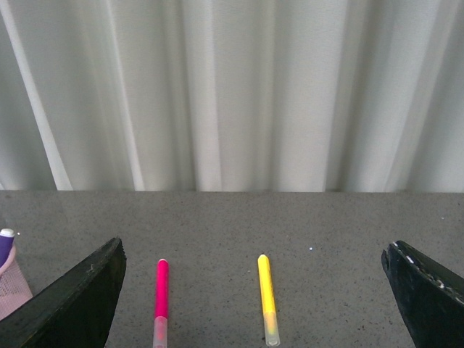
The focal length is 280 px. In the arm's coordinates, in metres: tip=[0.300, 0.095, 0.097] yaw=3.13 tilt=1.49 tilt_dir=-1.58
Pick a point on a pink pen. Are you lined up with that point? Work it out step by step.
Pink pen: at (161, 291)
Spot straight below the gripper: below the picture
Gap right in the picture ≈ -0.100 m
Gap up in the picture ≈ 0.144 m
Picture right, in the arm's axes = (cos(yaw), sin(yaw)) = (cos(3.13), sin(3.13)) = (-1.000, 0.012)
Picture up, in the arm's axes = (-sin(yaw), cos(yaw)) = (-0.012, -1.000)
Move = gap right × picture right + gap up × picture up = -0.100 × (-1.000, 0.012) + 0.144 × (-0.012, -1.000) = (0.098, -0.145) m
Target = tip + move = (0.300, 0.095) + (0.098, -0.145) = (0.398, -0.050) m
Distance to move = √(0.098² + (-0.145)²) = 0.175 m
Lined up (within 0.02 m)? 0.175 ≥ 0.02, so no
